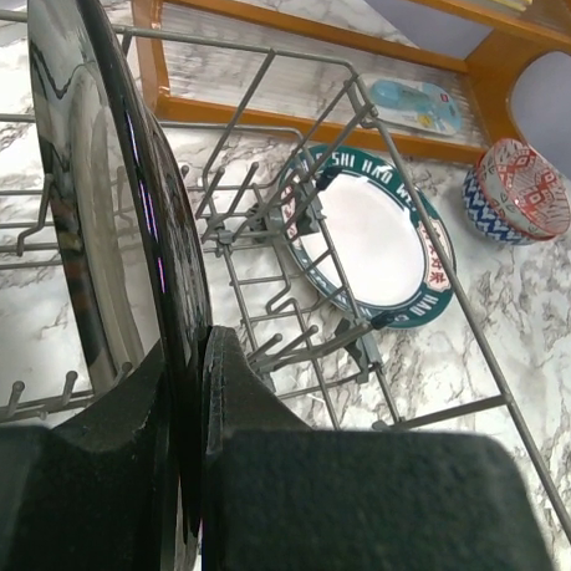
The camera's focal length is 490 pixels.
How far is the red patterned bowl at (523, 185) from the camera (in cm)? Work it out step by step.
Actual span ≈ 12.1 cm
Edge pixels: (487, 152), (566, 231)
Span in pixels = √((566 - 487)² + (231 - 152)²) = 112 px
Distance from the camera = focal length × actual span / span in pixels = 490 × 12.1 / 112 = 52.9 cm
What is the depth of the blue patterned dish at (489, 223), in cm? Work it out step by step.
Actual span ≈ 8.4 cm
Edge pixels: (463, 184), (515, 244)
Span in pixels = √((515 - 463)² + (244 - 184)²) = 79 px
Distance from the camera = focal length × actual span / span in pixels = 490 × 8.4 / 79 = 52.1 cm
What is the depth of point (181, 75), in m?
0.492
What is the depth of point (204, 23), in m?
0.538
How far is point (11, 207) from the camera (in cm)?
36.1
